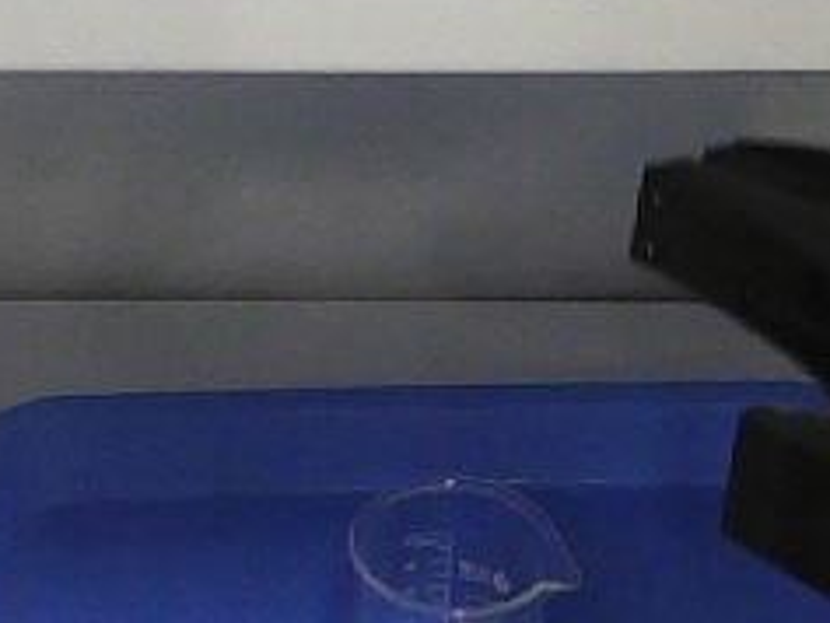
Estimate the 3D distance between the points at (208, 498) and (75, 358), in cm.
11.8
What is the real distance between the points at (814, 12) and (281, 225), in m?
0.453
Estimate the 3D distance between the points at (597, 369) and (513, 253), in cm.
7.3
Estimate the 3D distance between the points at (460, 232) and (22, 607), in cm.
26.6
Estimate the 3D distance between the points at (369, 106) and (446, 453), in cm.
16.8
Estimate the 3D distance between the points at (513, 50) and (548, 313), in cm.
43.3
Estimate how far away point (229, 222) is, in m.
0.744
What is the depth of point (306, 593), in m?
0.572
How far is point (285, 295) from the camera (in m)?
0.754
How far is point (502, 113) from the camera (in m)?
0.722
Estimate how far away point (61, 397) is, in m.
0.687
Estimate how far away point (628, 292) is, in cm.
75.6
